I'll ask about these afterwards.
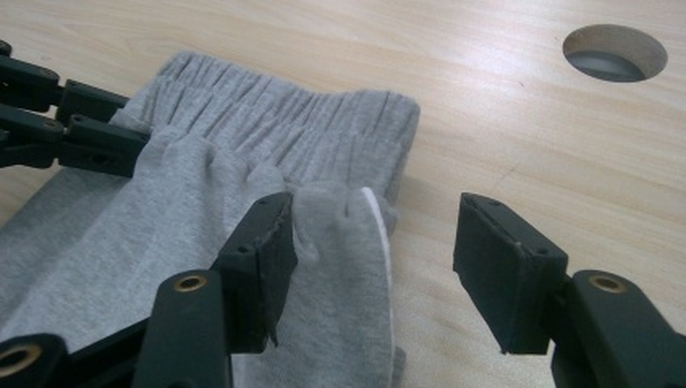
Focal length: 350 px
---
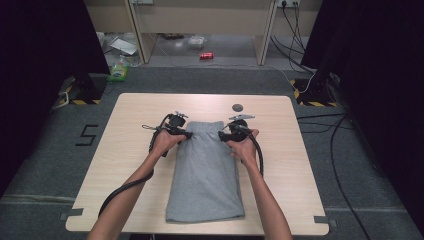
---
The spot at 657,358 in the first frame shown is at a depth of 4.8 cm.
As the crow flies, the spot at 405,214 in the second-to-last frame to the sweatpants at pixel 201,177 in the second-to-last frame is 9.2 cm.
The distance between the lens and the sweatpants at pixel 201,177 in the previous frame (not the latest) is 15.2 cm.
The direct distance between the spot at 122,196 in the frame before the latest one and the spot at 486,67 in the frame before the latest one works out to 20.3 cm.
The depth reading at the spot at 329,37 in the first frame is 23.2 cm.
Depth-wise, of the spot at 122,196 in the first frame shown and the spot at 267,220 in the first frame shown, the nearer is the spot at 267,220 in the first frame shown.
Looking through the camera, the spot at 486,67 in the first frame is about 20.2 cm away.
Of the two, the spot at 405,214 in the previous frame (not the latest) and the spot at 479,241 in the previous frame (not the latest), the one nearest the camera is the spot at 479,241 in the previous frame (not the latest).
